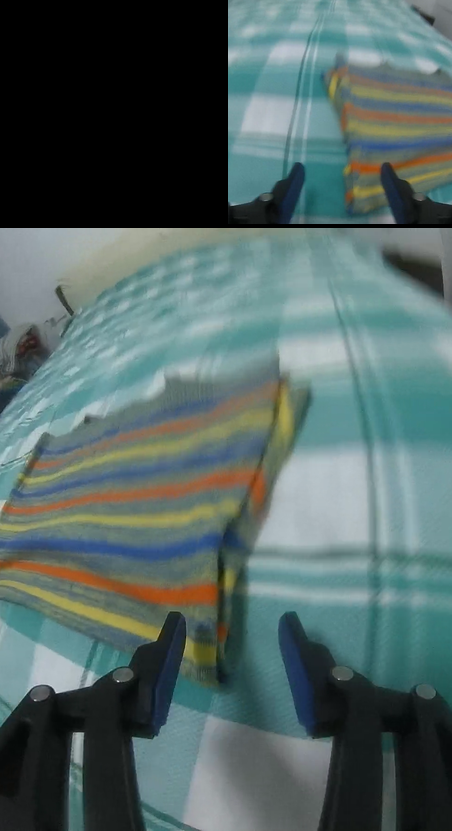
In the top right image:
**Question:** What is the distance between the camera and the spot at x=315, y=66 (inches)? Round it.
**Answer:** 12

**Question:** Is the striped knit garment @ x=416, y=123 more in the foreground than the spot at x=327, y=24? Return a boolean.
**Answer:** true

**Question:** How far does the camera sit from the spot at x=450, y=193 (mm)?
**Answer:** 165

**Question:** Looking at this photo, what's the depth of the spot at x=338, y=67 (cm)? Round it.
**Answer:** 30

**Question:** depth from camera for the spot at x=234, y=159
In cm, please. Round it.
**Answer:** 16

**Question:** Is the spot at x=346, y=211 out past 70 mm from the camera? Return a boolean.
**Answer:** true

